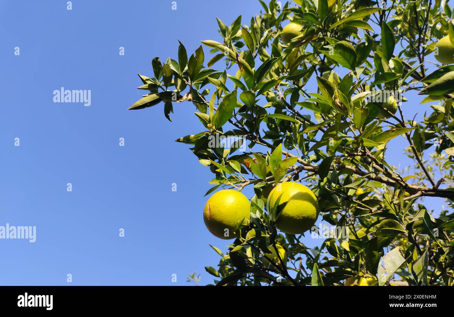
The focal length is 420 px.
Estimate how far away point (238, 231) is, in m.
0.586
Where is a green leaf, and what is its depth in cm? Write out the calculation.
Location: (356, 16)
Edges: (329, 27), (378, 7)
Size in the image = sqrt((378 - 329)^2 + (27 - 7)^2) = 53 px
True size ≈ 8.9 cm
Distance from the camera = focal length * true size / size in the image = 420 * 8.9 / 53 = 70.5 cm
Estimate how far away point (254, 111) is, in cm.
65.2
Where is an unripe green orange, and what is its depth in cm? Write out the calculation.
Location: (294, 207)
Edges: (285, 182), (304, 232)
Size in the image = sqrt((304 - 285)^2 + (232 - 182)^2) = 53 px
True size ≈ 7.2 cm
Distance from the camera = focal length * true size / size in the image = 420 * 7.2 / 53 = 57.1 cm
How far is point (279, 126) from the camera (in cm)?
74.2
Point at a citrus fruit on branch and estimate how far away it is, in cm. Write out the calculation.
Location: (226, 212)
Edges: (211, 232), (241, 193)
Size in the image = sqrt((241 - 211)^2 + (232 - 193)^2) = 49 px
True size ≈ 6.8 cm
Distance from the camera = focal length * true size / size in the image = 420 * 6.8 / 49 = 58.3 cm
